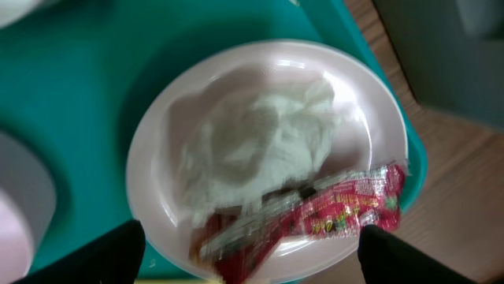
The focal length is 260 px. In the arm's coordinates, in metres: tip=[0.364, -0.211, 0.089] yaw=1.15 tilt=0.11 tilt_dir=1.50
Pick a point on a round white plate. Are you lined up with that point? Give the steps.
Round white plate: at (157, 189)
Spot straight below the gripper: (243, 176)
Error right in the image ≈ -0.055 m
Error up in the image ≈ -0.028 m
Image right, in the arm's axes = (cos(yaw), sin(yaw)) = (cos(1.15), sin(1.15)) = (0.408, 0.913)
Image up, in the arm's axes = (-sin(yaw), cos(yaw)) = (-0.913, 0.408)
Move = error right * image right + error up * image up = -0.055 * (0.408, 0.913) + (-0.028) * (-0.913, 0.408) = (0.003, -0.062) m
New position = tip + move = (0.364, -0.211) + (0.003, -0.062) = (0.367, -0.273) m
Distance to move = sqrt(0.003^2 + (-0.062)^2) = 0.062 m
Lined up (within 0.02 m)? 0.062 >= 0.02, so no
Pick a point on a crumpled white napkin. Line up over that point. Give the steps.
Crumpled white napkin: at (260, 150)
Spot straight below the gripper: (243, 176)
Error right in the image ≈ 0.009 m
Error up in the image ≈ 0.013 m
Image right, in the arm's axes = (cos(yaw), sin(yaw)) = (cos(1.15), sin(1.15)) = (0.408, 0.913)
Image up, in the arm's axes = (-sin(yaw), cos(yaw)) = (-0.913, 0.408)
Move = error right * image right + error up * image up = 0.009 * (0.408, 0.913) + 0.013 * (-0.913, 0.408) = (-0.008, 0.014) m
New position = tip + move = (0.364, -0.211) + (-0.008, 0.014) = (0.356, -0.197) m
Distance to move = sqrt((-0.008)^2 + 0.014^2) = 0.016 m
Lined up already (within 0.02 m)? 0.016 < 0.02, so yes
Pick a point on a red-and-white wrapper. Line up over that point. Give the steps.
Red-and-white wrapper: at (315, 217)
Spot straight below the gripper: (243, 176)
Error right in the image ≈ 0.050 m
Error up in the image ≈ -0.049 m
Image right, in the arm's axes = (cos(yaw), sin(yaw)) = (cos(1.15), sin(1.15)) = (0.408, 0.913)
Image up, in the arm's axes = (-sin(yaw), cos(yaw)) = (-0.913, 0.408)
Move = error right * image right + error up * image up = 0.050 * (0.408, 0.913) + (-0.049) * (-0.913, 0.408) = (0.065, 0.026) m
New position = tip + move = (0.364, -0.211) + (0.065, 0.026) = (0.429, -0.185) m
Distance to move = sqrt(0.065^2 + 0.026^2) = 0.070 m
Lined up already (within 0.02 m)? 0.070 >= 0.02, so no
